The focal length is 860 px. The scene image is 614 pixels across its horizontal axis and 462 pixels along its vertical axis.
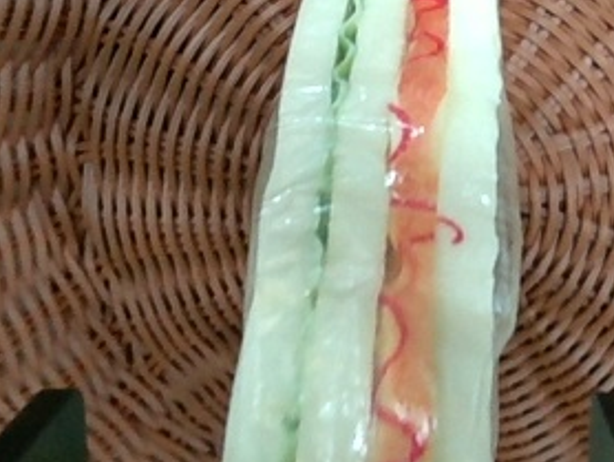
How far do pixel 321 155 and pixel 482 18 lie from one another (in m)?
0.05

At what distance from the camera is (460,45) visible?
18.9cm

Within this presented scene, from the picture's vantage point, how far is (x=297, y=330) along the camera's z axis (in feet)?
0.54

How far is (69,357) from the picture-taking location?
10.72 inches

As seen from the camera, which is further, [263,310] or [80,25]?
[80,25]

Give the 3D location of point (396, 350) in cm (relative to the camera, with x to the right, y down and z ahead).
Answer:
(1.7, 2.2, 16.0)

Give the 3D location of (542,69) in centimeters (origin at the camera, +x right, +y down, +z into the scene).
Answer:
(6.6, -4.5, 23.4)

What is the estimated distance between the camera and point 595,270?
0.819 ft

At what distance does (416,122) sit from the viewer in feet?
0.59

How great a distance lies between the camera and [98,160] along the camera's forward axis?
0.27m

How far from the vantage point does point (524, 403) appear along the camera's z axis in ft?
0.87

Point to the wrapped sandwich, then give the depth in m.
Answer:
(374, 288), 0.165 m

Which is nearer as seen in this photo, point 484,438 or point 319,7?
point 484,438

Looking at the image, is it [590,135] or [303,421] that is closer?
[303,421]

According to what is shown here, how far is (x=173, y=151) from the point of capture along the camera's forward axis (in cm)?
25.9

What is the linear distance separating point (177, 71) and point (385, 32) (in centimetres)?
8.1

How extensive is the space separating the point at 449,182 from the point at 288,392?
0.171 feet

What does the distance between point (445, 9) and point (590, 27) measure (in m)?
0.06
